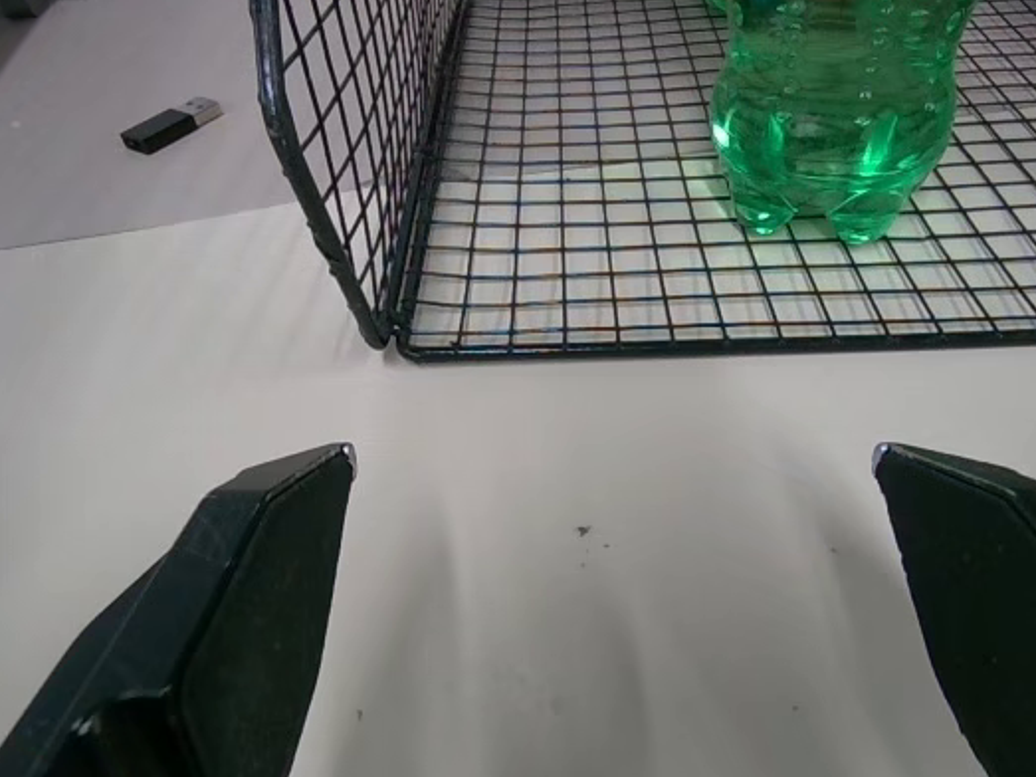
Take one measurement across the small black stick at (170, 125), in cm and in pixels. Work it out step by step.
True span ≈ 3.7 cm
Endpoints: (126, 148), (217, 102)
Span in the image = sqrt((217 - 126)^2 + (148 - 102)^2) = 102 px
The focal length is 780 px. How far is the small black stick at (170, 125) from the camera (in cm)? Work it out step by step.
Depth = focal length * true span / span in the image = 780 * 3.7 / 102 = 28.3 cm
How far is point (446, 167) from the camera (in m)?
0.260
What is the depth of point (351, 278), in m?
0.160
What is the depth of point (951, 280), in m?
0.204
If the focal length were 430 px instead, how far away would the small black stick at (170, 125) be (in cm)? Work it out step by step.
Depth = focal length * true span / span in the image = 430 * 3.7 / 102 = 15.6 cm
